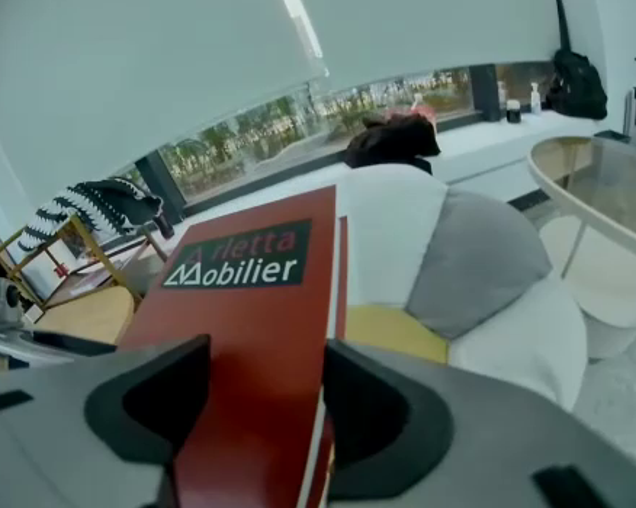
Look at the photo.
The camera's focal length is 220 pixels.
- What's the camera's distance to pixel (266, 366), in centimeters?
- Pixel (266, 366) sits about 9.4 centimeters away.
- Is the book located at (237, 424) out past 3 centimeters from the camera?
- Yep
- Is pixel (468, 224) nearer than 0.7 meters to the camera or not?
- Yep
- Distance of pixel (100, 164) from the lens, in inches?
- I'd estimate 24.9 inches.
